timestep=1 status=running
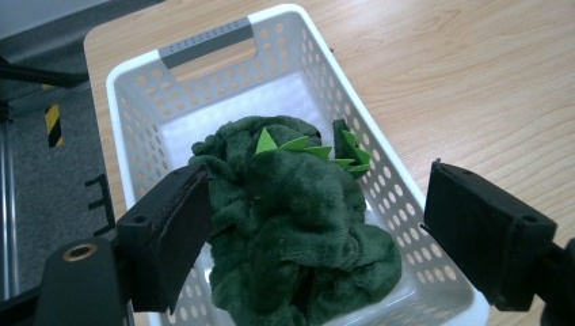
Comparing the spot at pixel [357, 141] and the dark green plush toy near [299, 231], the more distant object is the spot at pixel [357, 141].
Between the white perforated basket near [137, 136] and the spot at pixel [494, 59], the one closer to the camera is the white perforated basket near [137, 136].
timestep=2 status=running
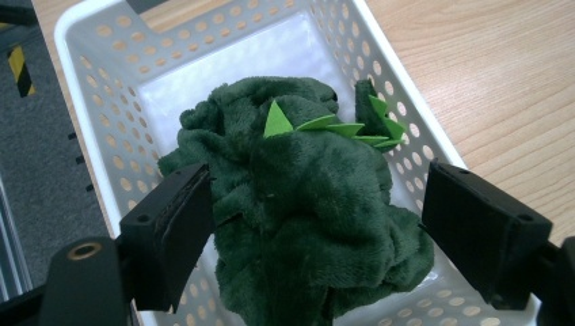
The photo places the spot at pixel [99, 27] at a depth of 18cm.
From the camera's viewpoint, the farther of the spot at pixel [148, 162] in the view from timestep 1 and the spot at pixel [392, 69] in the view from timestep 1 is the spot at pixel [392, 69] in the view from timestep 1.
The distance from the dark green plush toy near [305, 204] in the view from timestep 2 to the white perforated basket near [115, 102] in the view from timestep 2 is 15cm.
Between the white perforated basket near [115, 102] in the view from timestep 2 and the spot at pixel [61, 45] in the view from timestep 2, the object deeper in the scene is the white perforated basket near [115, 102] in the view from timestep 2.
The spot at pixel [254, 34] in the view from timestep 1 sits 25cm from the camera.
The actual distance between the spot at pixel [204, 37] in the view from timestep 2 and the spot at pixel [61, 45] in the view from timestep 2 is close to 9cm.
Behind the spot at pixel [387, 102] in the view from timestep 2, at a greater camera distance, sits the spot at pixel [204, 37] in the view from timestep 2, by 5cm.
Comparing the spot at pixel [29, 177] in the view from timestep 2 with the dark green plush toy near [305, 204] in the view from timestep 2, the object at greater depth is the spot at pixel [29, 177] in the view from timestep 2.
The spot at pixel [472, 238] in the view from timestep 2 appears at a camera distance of 8cm.
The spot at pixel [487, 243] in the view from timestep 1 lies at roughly 7cm from the camera.
